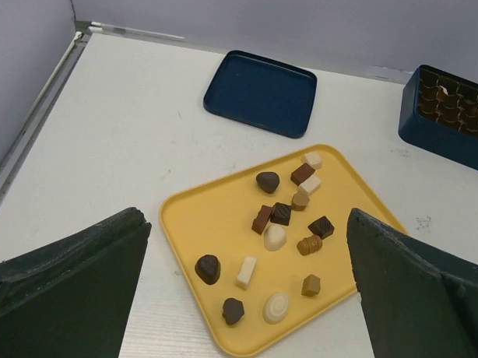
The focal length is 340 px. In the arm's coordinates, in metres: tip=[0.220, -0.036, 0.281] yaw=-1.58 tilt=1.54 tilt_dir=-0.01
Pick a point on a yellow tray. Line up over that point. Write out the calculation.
Yellow tray: at (199, 218)
Spot straight below the gripper: (203, 342)
Gap right in the image ≈ -0.020 m
Gap up in the image ≈ 0.150 m
Image right, in the arm's axes = (cos(yaw), sin(yaw)) = (cos(-1.58), sin(-1.58)) = (-0.009, -1.000)
Image up, in the arm's axes = (-sin(yaw), cos(yaw)) = (1.000, -0.009)
Move = gap right × image right + gap up × image up = -0.020 × (-0.009, -1.000) + 0.150 × (1.000, -0.009) = (0.150, 0.019) m
New position = tip + move = (0.220, -0.036) + (0.150, 0.019) = (0.370, -0.017) m
Distance to move = √(0.150² + 0.019²) = 0.151 m
Lined up to begin with (within 0.02 m)? 0.151 ≥ 0.02, so no
